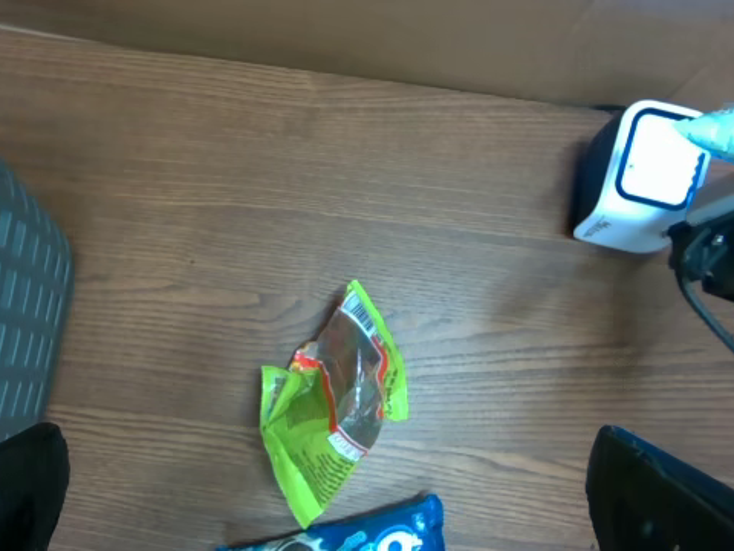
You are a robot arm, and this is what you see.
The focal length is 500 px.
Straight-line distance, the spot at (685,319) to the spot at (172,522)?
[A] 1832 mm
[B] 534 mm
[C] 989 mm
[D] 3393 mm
B
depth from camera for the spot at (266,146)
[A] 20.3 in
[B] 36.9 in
A
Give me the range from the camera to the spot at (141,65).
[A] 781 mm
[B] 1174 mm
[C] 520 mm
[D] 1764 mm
C
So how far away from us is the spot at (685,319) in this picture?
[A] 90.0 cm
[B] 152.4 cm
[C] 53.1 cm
C
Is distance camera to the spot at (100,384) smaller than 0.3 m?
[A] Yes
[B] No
B
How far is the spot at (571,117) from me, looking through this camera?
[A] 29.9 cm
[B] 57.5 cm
B
